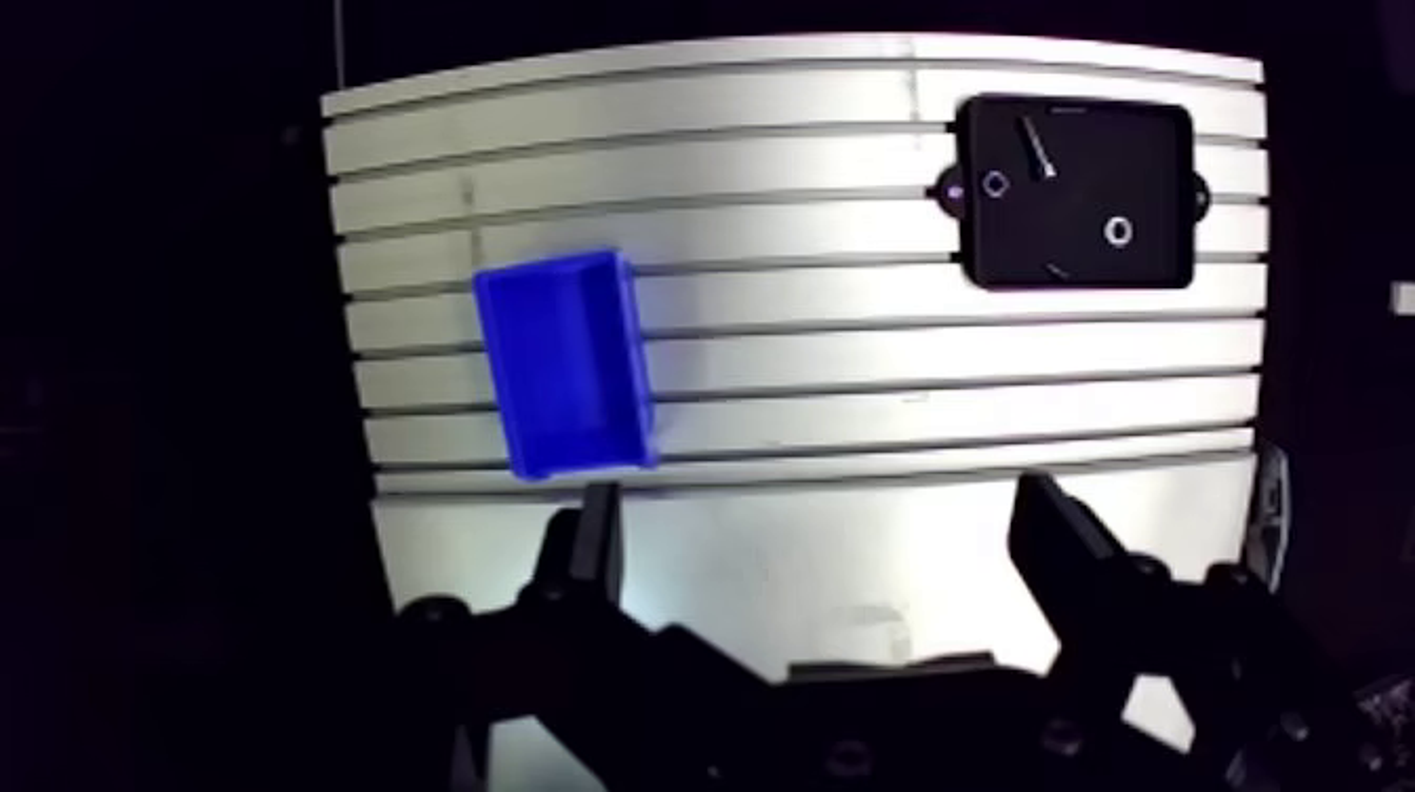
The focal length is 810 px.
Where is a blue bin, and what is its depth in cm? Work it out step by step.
Position in the image: (556, 308)
Endpoints: (494, 380), (641, 355)
Apparent size = √((641 - 494)² + (380 - 355)²) = 149 px
True size ≈ 10.6 cm
Depth = focal length × true size / apparent size = 810 × 10.6 / 149 = 57.6 cm
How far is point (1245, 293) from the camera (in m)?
0.569
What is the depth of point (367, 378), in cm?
64.7
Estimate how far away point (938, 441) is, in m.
0.626
